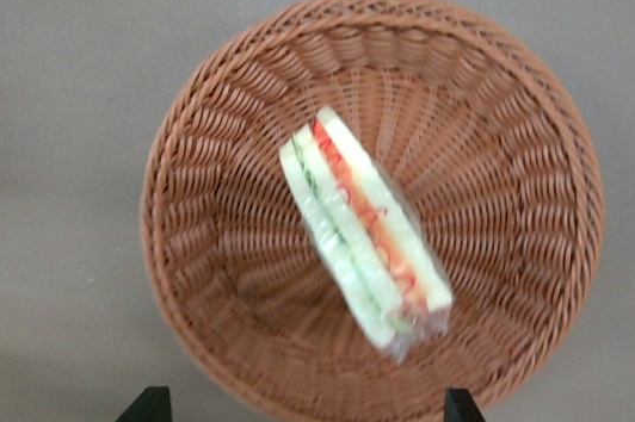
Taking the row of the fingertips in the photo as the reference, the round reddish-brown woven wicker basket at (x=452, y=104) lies above it.
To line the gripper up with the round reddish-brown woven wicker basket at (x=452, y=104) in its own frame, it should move 3.3 in right and 4.8 in up.
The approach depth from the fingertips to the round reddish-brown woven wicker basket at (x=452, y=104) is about 6.6 in.
